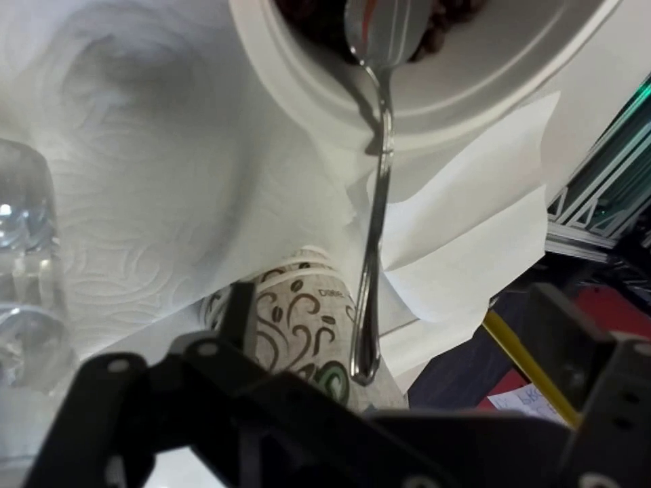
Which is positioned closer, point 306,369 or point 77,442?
point 77,442

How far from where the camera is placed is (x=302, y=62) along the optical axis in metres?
0.156

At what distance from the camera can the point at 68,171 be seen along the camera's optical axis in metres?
0.184

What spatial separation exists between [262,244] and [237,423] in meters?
0.147

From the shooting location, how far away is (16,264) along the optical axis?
166mm

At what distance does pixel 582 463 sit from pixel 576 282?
2.332 ft

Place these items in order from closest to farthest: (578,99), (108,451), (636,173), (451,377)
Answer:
(108,451) → (578,99) → (636,173) → (451,377)

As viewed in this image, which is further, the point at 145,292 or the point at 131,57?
the point at 145,292

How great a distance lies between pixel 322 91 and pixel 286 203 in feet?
0.257

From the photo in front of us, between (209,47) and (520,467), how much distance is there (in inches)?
6.36

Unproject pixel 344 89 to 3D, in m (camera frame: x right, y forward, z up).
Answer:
(0.006, 0.168, 0.052)

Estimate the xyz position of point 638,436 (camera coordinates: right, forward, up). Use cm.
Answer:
(5.1, 8.4, -3.1)

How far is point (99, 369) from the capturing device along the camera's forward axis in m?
0.102

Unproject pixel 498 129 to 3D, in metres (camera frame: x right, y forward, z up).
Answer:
(0.096, 0.285, 0.064)

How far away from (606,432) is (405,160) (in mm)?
202

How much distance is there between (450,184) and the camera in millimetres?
298

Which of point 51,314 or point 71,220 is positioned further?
point 71,220

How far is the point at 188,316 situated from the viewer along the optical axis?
0.912 feet

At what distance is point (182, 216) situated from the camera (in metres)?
0.215

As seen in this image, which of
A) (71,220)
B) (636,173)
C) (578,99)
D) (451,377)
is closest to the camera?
(71,220)

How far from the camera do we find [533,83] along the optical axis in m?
0.195

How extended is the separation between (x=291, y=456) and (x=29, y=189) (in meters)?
0.146

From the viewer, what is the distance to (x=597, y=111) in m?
0.326
